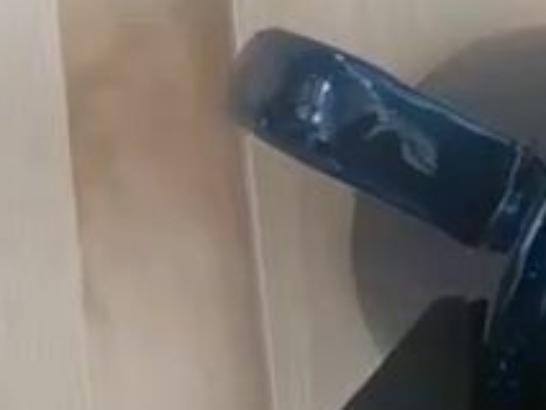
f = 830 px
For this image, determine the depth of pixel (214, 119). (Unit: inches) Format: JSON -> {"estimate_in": 8.6}
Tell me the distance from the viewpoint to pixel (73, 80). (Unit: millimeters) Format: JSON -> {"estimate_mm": 213}
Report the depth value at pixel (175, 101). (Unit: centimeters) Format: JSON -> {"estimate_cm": 21.7}
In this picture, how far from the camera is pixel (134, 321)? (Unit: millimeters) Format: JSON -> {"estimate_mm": 225}
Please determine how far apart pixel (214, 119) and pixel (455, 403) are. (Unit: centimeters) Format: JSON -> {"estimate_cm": 15.3}
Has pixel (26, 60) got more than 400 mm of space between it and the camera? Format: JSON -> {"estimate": false}
